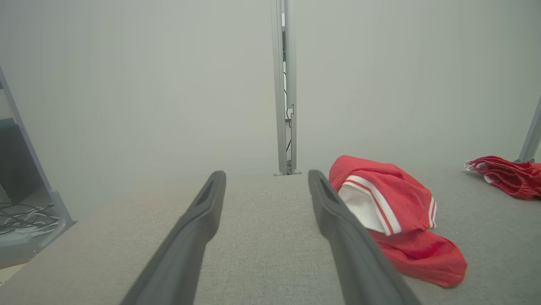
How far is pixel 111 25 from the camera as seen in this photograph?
24.76 inches

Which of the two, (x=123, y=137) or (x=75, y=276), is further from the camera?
(x=123, y=137)

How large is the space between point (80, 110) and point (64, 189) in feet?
1.200

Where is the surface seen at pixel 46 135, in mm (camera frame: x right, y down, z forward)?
(-853, -98, 745)

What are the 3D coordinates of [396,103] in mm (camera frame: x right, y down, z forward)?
(467, -217, 758)

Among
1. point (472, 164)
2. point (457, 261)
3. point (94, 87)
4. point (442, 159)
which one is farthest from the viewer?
point (442, 159)

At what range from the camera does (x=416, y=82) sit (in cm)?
73.1

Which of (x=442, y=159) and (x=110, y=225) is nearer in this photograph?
(x=110, y=225)

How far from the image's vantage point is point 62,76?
67.4cm

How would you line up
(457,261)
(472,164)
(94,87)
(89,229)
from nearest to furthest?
(457,261) < (89,229) < (472,164) < (94,87)

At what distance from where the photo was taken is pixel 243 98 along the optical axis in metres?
0.733

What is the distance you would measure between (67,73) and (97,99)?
12.2cm

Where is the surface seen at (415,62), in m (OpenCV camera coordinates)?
(0.508, -0.347, 0.706)

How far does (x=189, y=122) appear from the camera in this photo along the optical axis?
2.473ft

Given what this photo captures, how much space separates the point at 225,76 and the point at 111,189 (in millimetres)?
661

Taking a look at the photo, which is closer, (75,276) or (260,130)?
(75,276)

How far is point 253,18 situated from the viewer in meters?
0.646

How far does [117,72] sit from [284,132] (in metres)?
0.612

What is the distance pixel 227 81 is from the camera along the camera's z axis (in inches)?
27.92

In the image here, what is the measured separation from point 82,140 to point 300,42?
0.874 metres

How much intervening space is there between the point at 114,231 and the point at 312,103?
67.6 cm

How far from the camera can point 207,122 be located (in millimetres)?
757

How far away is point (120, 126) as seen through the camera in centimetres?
74.7
